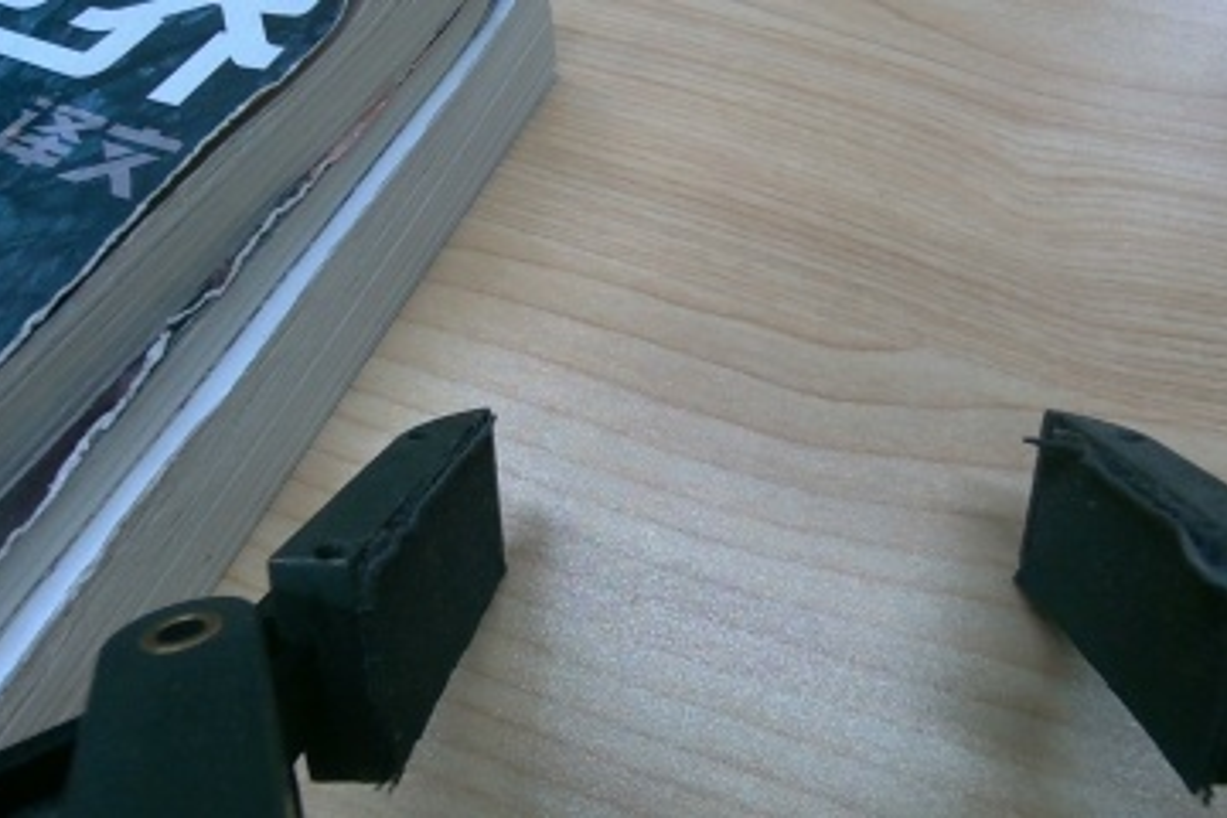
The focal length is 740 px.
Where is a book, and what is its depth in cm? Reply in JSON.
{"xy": [151, 516], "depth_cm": 8.8}
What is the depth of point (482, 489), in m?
0.08
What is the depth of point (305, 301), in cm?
10.3
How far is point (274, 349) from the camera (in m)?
0.10
